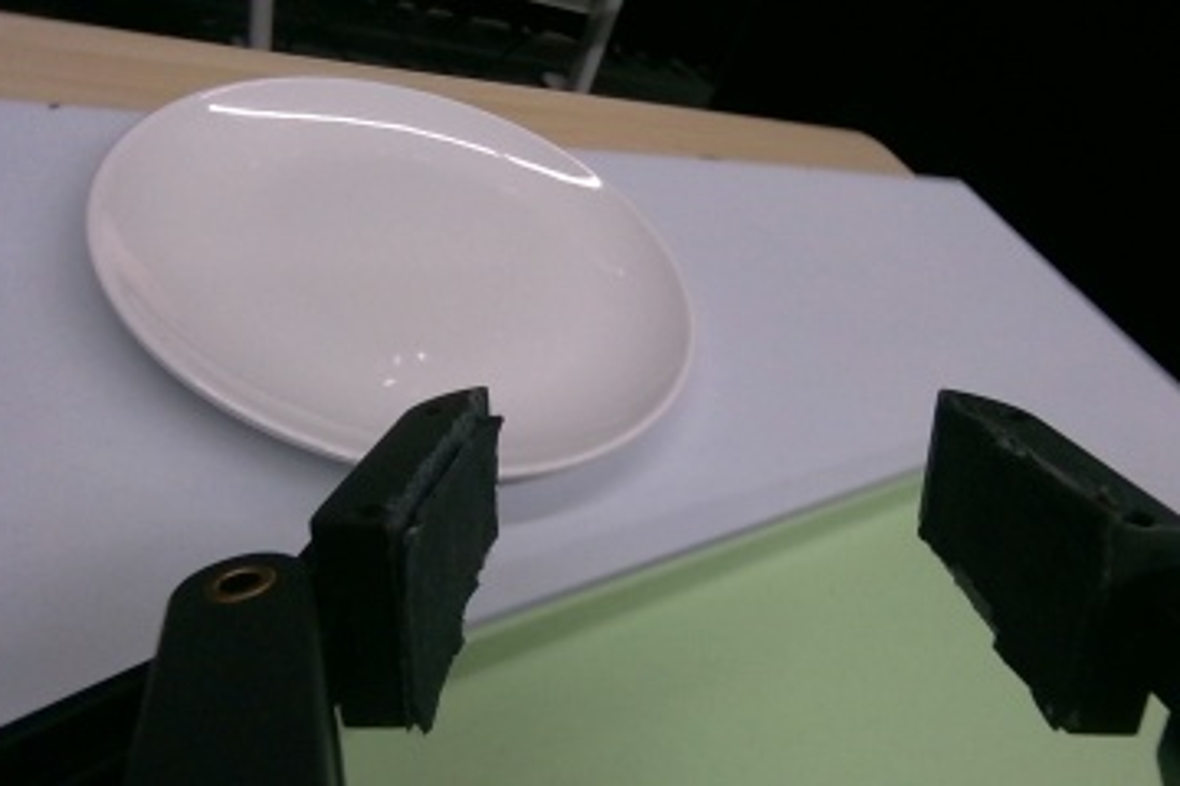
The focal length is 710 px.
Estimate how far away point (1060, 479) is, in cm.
7.6
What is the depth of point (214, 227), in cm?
24.4
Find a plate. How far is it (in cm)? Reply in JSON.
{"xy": [365, 253], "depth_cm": 26.5}
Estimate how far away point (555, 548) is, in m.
0.219
